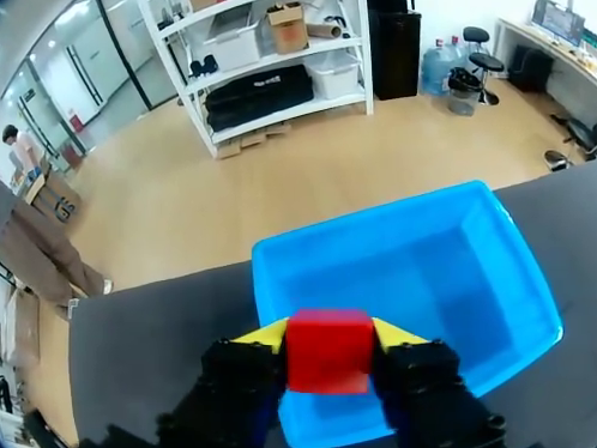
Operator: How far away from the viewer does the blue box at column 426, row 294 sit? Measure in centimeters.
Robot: Depth: 21.6cm.
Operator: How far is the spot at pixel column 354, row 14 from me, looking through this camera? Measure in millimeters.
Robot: About 1164mm.
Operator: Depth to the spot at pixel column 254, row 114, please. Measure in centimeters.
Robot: Depth: 148.4cm.
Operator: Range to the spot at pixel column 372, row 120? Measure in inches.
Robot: It's 59.8in away.
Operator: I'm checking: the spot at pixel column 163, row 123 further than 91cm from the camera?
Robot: yes
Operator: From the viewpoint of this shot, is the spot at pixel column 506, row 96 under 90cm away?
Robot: no
